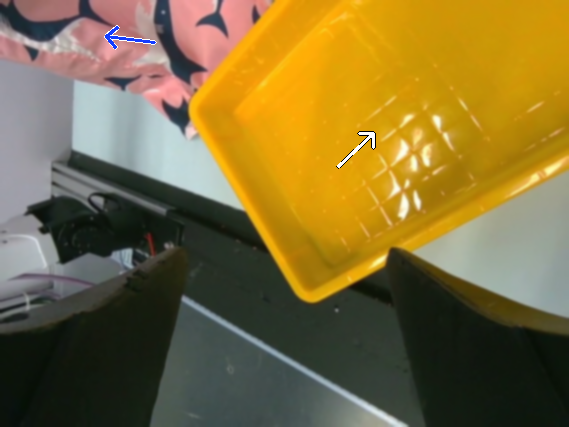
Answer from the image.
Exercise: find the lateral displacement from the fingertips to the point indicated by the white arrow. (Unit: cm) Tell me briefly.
Looks like 8.6 cm to the right.

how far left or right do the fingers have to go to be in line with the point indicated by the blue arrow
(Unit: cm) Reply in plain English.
19.0 cm to the left to line up with the point indicated by the blue arrow.

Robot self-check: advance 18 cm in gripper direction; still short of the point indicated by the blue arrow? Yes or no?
yes

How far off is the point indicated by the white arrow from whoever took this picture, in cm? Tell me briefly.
Approximately 34.5 cm.

